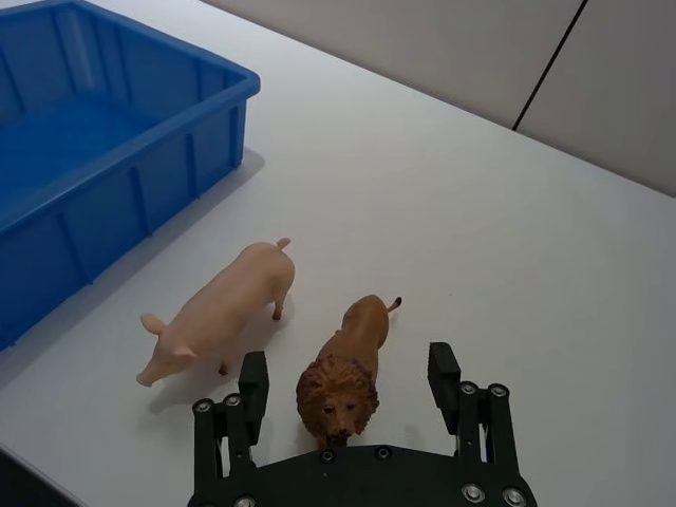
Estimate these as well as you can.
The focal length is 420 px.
how much further is the spot at (91,75) than the pink pig at (217,308) from the cam
Tell me briefly. -> About 6.4 inches.
Straight-line distance, the spot at (456,398) to the pink pig at (217,308)? Tell me briefly. -> ~4.3 inches
What is the depth value of the spot at (483,37)? Tell me briefly. -> Maybe 17.6 inches.
Is the spot at (456,398) less than 9.6 inches from the camera? -> yes
